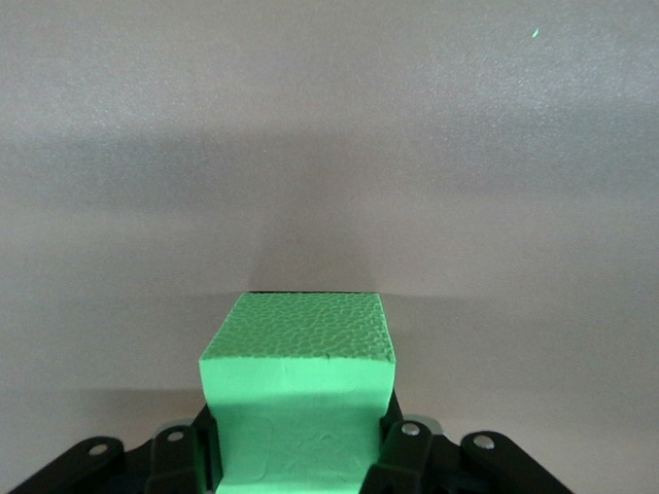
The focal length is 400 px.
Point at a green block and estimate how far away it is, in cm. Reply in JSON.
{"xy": [299, 365], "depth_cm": 11.8}
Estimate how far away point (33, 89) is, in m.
0.158
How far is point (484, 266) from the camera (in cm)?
16.7
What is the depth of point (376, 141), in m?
0.155
